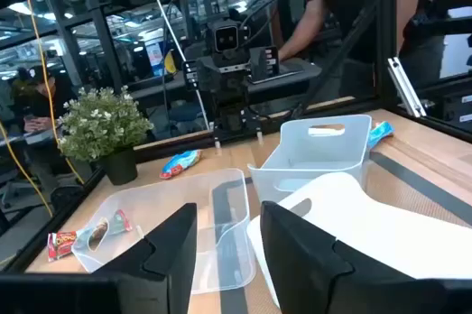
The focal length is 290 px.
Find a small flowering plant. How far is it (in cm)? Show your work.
Pixel: (106, 126)
Edge pixels: (90, 90), (112, 152)
Size in pixels = √((112 - 90)² + (152 - 90)²) = 66 px
Real size ≈ 14.2 cm
Distance = focal length × real size / size in pixels = 290 × 14.2 / 66 = 62.4 cm
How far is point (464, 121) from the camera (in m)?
0.693
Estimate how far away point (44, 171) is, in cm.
282.1
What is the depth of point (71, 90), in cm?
266.3
